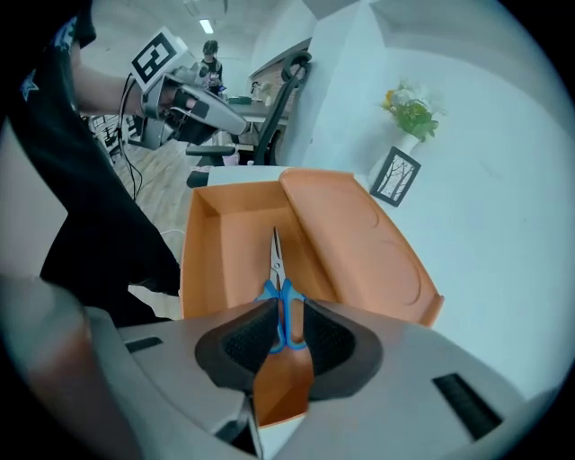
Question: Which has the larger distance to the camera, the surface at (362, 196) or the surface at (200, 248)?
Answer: the surface at (362, 196)

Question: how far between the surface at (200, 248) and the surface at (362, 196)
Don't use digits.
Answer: twenty-seven centimetres

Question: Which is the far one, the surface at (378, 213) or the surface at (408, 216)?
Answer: the surface at (408, 216)

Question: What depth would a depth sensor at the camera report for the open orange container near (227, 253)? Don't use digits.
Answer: nineteen centimetres

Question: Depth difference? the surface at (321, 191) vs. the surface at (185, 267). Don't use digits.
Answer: eight centimetres

